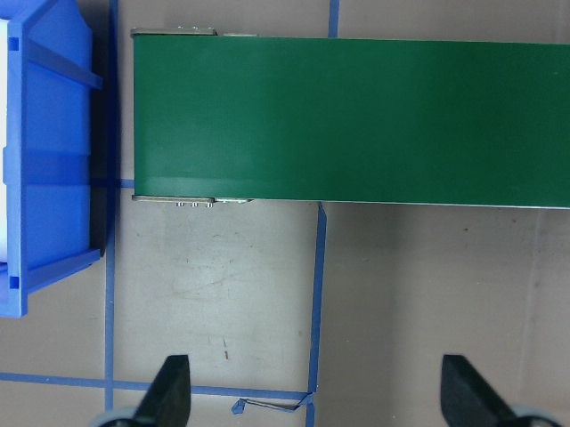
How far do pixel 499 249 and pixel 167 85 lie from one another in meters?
0.39

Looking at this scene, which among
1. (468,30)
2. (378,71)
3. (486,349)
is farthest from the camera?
(486,349)

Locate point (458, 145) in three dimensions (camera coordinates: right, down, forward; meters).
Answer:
(0.160, -0.065, 0.387)

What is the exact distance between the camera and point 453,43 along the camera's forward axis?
378 mm

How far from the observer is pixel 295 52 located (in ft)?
1.25

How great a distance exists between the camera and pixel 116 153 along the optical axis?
464 mm

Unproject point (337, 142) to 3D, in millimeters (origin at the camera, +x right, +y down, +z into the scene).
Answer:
(48, -68, 389)

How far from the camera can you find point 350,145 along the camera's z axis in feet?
1.28

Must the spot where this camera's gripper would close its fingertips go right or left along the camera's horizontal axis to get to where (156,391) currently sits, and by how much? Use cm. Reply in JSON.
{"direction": "left", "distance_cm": 5.0}

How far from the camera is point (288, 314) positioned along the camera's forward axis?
0.47m

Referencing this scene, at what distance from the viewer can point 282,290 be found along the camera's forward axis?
0.47 meters

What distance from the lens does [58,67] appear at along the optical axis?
36.9cm

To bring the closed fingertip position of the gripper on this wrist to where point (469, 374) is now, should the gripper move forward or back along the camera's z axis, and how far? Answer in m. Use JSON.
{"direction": "back", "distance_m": 0.031}

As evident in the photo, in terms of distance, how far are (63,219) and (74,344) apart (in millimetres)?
168

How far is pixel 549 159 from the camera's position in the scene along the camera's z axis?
15.17 inches

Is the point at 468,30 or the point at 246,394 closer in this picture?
the point at 468,30

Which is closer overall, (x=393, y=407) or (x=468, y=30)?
(x=468, y=30)

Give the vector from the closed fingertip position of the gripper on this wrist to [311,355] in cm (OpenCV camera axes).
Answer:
(1.5, 10.5, 31.8)

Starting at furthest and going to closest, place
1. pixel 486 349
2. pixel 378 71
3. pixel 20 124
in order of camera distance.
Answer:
pixel 486 349, pixel 378 71, pixel 20 124

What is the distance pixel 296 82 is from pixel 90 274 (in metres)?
0.32

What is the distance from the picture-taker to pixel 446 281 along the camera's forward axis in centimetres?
46.7

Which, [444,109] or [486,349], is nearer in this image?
[444,109]

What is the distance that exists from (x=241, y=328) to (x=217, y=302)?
0.04m

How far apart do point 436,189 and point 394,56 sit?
0.13m

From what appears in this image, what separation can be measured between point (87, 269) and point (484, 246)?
0.45m

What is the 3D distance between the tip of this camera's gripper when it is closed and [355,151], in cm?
26.3

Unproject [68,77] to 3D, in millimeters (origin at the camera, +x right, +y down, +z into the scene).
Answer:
(-206, -129, 388)
